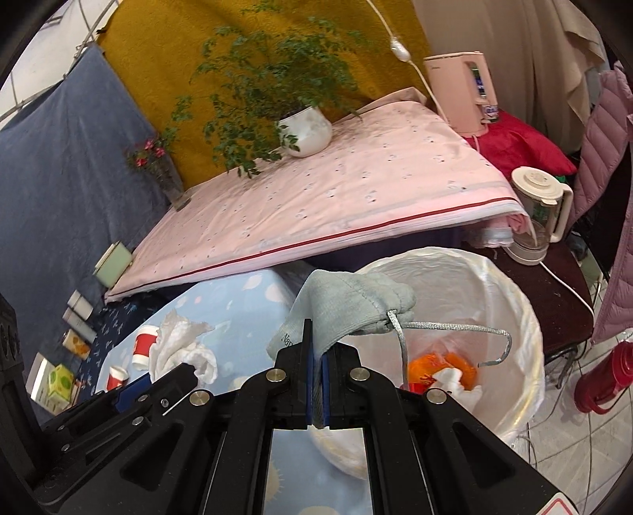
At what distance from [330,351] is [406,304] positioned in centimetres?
3.8

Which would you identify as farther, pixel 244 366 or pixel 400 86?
pixel 400 86

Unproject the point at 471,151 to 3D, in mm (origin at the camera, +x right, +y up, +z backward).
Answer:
(281, 210, -348)

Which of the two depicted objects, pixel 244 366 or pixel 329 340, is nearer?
pixel 329 340

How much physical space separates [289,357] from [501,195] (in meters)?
0.329

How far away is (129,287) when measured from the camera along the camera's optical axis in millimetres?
648

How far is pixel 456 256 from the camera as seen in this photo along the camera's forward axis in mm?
243

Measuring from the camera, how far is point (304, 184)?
0.525m

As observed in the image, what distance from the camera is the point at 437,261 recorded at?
0.263 m

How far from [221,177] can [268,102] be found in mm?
534

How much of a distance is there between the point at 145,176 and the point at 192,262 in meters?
0.920

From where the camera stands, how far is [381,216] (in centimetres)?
32.5

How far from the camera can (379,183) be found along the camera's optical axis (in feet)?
1.288

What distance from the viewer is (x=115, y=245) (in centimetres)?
76.2

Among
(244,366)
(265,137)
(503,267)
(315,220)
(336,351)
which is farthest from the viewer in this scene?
(265,137)

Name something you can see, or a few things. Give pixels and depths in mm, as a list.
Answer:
- bin (526, 313): 162 mm
- grey pouch (348, 305): 107 mm

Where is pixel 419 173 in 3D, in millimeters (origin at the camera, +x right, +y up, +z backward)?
(172, 158, -371)

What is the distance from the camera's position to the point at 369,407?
0.064m
